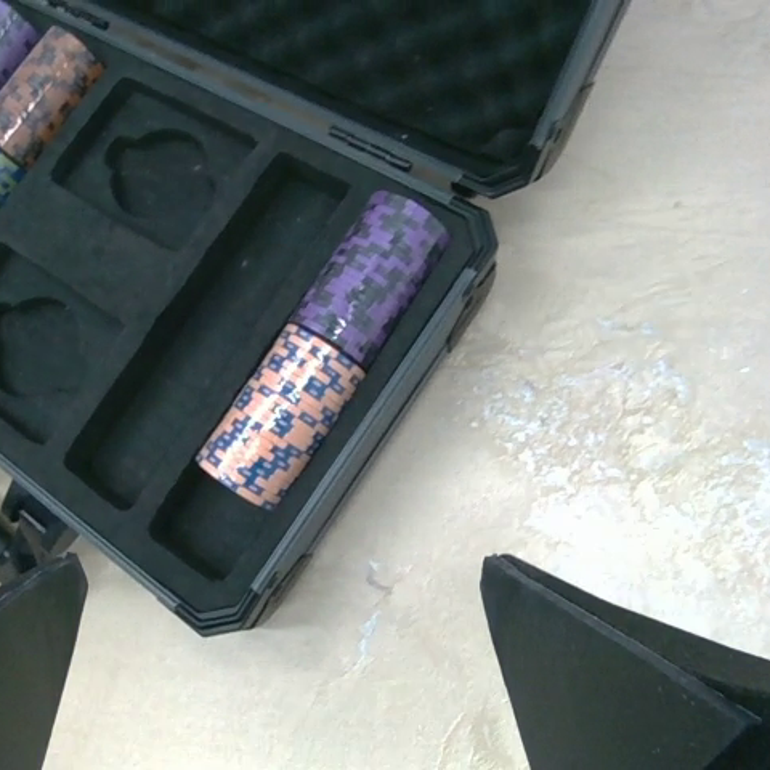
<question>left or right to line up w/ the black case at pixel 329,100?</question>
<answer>Easy: right.</answer>
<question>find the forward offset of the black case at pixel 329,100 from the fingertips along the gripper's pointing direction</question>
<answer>Roughly 9.7 in.</answer>
